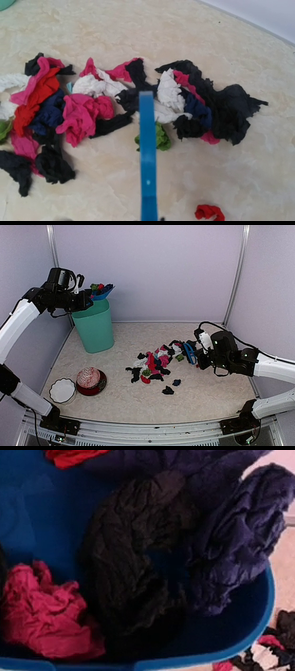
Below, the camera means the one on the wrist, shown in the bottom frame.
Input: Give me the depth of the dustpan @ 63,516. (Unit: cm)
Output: 13.6 cm
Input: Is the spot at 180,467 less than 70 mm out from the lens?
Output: nope
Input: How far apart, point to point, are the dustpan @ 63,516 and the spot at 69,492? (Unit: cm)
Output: 0.9 cm
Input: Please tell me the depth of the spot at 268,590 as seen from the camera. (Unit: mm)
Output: 113 mm
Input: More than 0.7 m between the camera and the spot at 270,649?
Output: nope
